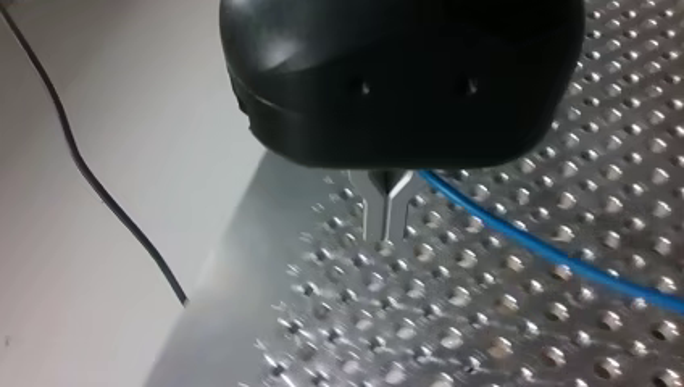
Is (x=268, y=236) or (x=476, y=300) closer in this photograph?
(x=476, y=300)

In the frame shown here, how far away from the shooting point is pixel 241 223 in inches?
10.83

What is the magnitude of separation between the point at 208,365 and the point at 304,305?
0.051m

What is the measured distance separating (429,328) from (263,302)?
8.2 centimetres

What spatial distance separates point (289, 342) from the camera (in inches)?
8.88

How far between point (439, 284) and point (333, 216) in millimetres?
69

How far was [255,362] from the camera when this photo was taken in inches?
8.81

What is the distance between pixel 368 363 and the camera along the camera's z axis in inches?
8.34

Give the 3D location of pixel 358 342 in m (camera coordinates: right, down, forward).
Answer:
(0.005, 0.060, 0.219)

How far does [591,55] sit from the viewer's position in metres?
0.294

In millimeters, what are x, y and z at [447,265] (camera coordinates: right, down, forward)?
(47, 27, 232)

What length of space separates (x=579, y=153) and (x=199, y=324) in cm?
21.1

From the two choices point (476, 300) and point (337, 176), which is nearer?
point (476, 300)

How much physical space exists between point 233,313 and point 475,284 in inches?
4.61

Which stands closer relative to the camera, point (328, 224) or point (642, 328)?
point (642, 328)

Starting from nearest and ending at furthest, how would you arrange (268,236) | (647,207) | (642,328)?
(642,328)
(647,207)
(268,236)

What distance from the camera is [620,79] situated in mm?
277

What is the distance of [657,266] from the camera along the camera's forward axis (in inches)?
8.28

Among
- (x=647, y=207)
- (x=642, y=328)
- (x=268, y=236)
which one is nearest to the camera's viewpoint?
(x=642, y=328)

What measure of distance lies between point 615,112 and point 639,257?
0.296 ft

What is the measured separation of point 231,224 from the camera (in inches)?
10.85

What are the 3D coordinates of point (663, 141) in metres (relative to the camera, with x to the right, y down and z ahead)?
(0.159, -0.034, 0.247)

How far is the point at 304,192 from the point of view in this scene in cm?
27.8
